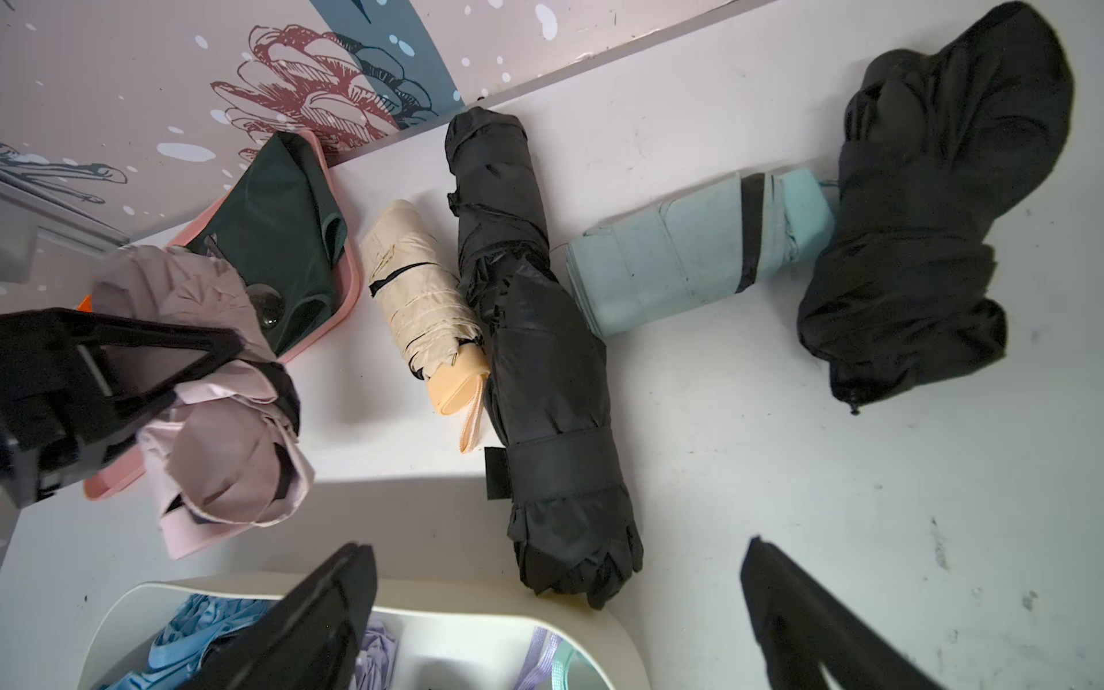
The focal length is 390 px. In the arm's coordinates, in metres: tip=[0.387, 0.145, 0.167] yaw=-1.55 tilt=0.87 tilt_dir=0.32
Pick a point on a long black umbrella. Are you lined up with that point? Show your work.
Long black umbrella: at (572, 533)
Going straight down, the gripper lands at: (630, 527)
Error right in the picture ≈ -0.026 m
Error up in the picture ≈ -0.001 m
Picture right, in the arm's axes = (cos(yaw), sin(yaw)) = (cos(-1.55), sin(-1.55)) = (0.021, -1.000)
Picture up, in the arm's axes = (-sin(yaw), cos(yaw)) = (1.000, 0.021)
Move = error right × picture right + error up × picture up = -0.026 × (0.021, -1.000) + (-0.001) × (1.000, 0.021) = (-0.002, 0.026) m
Target = tip + move = (0.387, 0.145) + (-0.002, 0.026) = (0.385, 0.171) m
Distance to move = √((-0.002)² + 0.026²) = 0.026 m
Lined up (within 0.02 m)? 0.026 ≥ 0.02, so no
